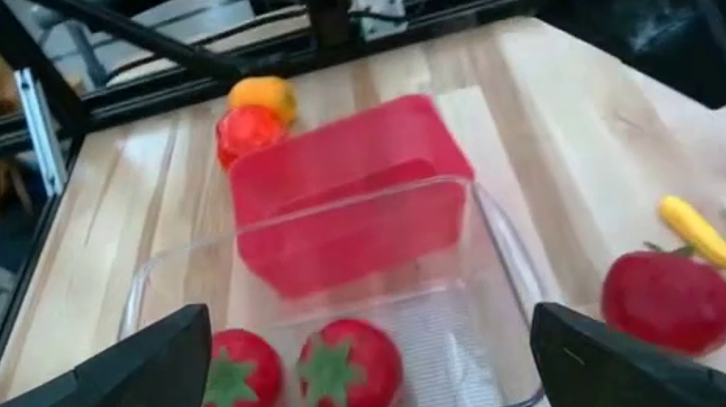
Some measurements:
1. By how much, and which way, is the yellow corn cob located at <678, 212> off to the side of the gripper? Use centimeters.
Right 24.6 cm.
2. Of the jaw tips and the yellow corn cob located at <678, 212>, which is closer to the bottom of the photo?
The jaw tips.
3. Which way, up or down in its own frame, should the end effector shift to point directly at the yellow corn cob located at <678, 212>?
Down.
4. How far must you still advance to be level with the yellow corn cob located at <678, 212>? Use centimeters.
25.3 cm.
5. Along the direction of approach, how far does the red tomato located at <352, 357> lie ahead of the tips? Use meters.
0.159 m.
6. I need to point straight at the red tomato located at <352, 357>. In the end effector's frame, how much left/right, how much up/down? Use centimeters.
Right 0.6 cm, down 11.0 cm.
